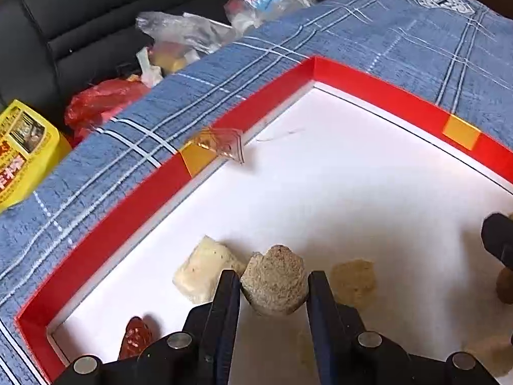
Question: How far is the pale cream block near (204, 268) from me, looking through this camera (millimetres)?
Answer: 124 mm

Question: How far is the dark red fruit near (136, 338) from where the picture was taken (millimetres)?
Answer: 117 mm

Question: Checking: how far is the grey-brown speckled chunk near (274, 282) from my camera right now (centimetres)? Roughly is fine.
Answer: 11 cm

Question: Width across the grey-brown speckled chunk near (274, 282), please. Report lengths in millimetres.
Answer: 24 mm

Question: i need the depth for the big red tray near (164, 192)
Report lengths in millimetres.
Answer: 159 mm

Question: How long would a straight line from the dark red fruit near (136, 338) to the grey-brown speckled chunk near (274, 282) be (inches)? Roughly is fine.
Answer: 3 in

